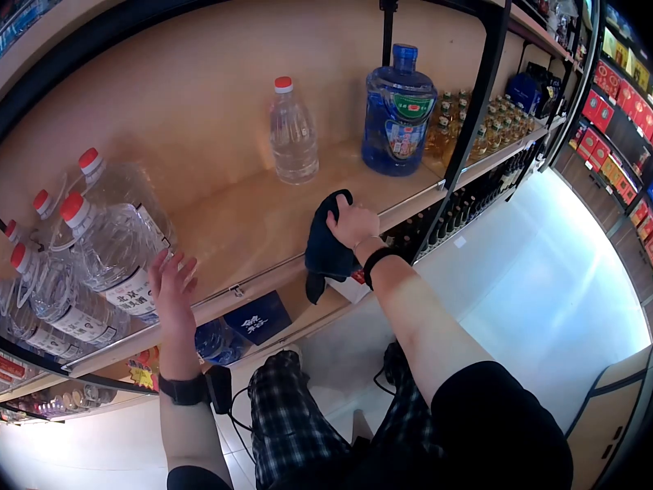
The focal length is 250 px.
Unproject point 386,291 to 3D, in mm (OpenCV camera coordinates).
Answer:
(84, 65, 339)

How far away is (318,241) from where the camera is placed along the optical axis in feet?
1.614

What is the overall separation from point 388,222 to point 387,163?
0.603ft

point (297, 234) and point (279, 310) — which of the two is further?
point (279, 310)

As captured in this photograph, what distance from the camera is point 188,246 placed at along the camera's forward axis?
54.7cm

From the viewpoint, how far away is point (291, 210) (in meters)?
0.597

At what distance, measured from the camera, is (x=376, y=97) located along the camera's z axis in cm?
49.2

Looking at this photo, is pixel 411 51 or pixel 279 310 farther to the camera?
pixel 279 310

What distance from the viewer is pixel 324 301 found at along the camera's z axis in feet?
3.335

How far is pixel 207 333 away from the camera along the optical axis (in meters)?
0.676

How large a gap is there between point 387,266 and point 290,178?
40.3 centimetres

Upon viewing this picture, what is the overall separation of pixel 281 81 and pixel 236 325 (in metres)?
0.670

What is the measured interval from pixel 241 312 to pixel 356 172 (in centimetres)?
51.6

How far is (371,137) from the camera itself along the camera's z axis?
610 mm

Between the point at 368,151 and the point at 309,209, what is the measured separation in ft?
0.784

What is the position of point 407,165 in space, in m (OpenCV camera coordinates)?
(0.239, -0.230, 0.680)

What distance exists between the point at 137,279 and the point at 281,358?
1.685 ft

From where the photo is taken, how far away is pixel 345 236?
476 millimetres

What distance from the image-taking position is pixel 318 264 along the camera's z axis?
1.600 feet

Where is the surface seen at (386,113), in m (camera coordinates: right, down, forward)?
(0.143, -0.301, 0.512)
